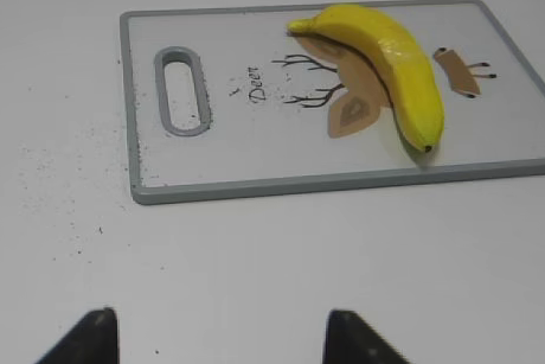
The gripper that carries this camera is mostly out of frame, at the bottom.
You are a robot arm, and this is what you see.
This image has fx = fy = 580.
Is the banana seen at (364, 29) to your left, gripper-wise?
no
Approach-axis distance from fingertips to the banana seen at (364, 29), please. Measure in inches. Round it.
16
